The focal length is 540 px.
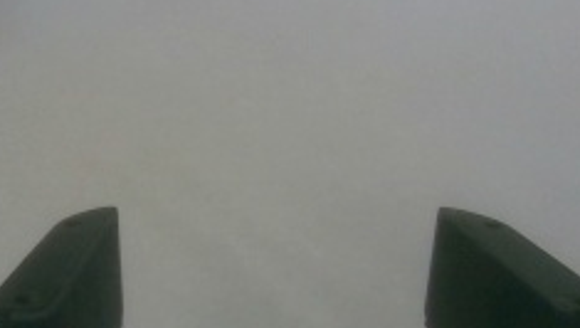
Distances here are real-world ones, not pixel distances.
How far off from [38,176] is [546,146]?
20.0cm

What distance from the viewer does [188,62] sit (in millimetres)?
260

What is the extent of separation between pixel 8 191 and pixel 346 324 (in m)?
0.142

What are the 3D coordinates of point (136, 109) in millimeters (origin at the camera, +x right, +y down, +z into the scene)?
(-69, -24, 238)

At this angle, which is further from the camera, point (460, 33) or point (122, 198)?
point (460, 33)

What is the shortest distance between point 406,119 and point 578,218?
0.241ft

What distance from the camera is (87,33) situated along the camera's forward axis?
27.9cm

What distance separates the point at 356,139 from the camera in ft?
0.735

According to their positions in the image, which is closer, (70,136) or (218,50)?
(70,136)

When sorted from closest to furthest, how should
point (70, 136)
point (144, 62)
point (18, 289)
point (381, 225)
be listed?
1. point (18, 289)
2. point (381, 225)
3. point (70, 136)
4. point (144, 62)

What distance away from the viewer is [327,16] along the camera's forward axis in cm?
28.3

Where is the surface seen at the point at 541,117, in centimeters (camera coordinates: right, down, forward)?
(9.9, -1.8, 22.7)

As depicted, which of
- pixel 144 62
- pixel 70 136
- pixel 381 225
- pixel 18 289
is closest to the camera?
pixel 18 289

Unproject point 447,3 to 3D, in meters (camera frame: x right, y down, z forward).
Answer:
(0.077, -0.079, 0.283)

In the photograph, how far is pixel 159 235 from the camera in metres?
0.192

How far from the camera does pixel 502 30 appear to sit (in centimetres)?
26.7

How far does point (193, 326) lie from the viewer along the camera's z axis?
0.168 m

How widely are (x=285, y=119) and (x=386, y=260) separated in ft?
0.257

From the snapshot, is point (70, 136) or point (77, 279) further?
point (70, 136)

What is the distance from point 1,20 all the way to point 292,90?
0.174 metres

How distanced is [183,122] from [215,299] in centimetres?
8.9

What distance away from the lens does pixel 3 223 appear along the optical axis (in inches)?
7.67

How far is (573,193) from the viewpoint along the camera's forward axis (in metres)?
0.200
